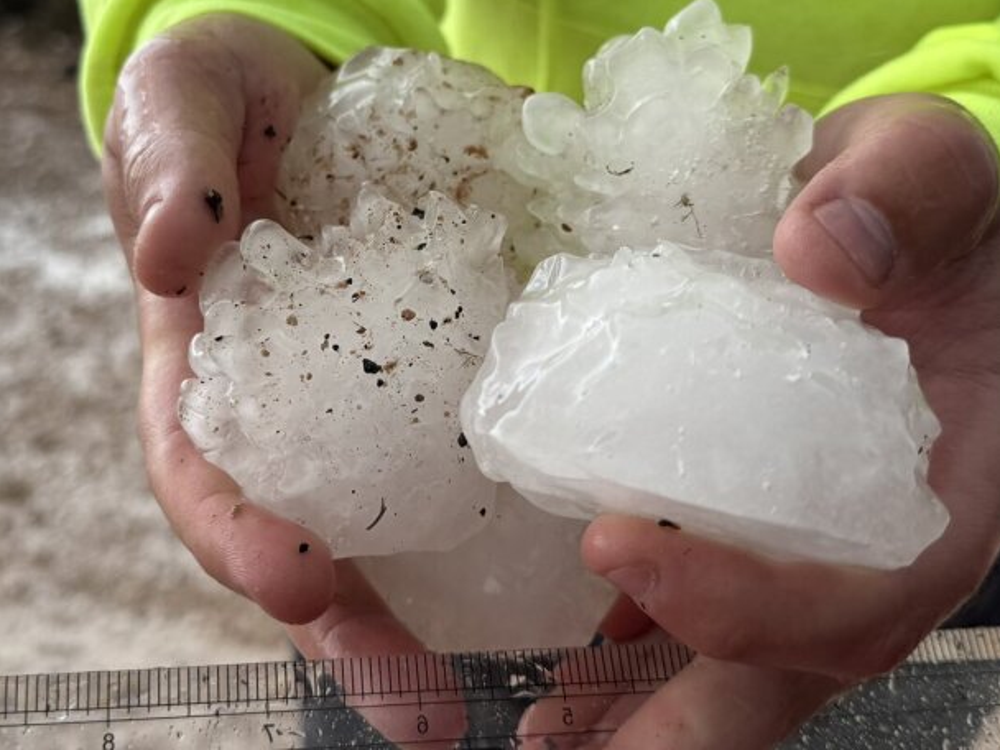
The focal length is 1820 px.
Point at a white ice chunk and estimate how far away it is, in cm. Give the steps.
Position in the image: (706, 407)
Endpoints: (492, 346), (921, 467)
Span in the image = √((921 - 492)² + (467 - 346)²) = 446 px
Real span ≈ 7.8 cm
Distance from the camera = focal length × real span / span in the image = 1820 × 7.8 / 446 = 31.8 cm
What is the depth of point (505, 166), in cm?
39.5
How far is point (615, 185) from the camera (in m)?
0.37
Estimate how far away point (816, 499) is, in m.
0.31
